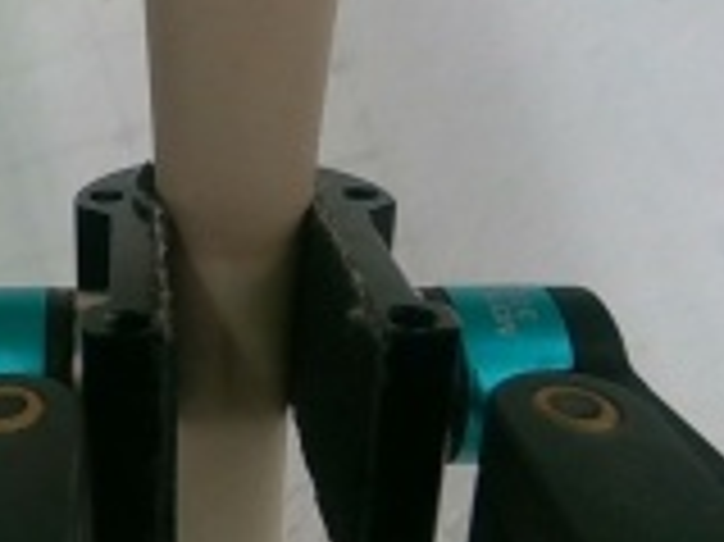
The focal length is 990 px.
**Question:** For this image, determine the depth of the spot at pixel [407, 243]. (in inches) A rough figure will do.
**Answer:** 8in

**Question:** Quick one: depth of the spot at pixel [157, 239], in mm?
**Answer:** 89mm

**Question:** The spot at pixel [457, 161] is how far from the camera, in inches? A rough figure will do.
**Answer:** 8in

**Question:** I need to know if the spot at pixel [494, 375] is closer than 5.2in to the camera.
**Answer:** yes

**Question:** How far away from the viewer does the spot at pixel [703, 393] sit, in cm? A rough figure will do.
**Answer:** 22cm

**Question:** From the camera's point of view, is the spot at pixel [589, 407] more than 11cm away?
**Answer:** no

